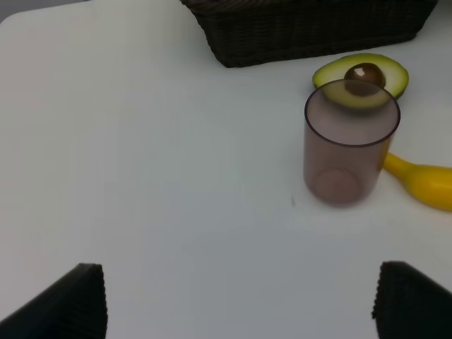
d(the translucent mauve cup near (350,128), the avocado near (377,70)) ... 10.3 cm.
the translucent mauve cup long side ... 10.1 cm.
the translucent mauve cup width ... 6.0 cm.
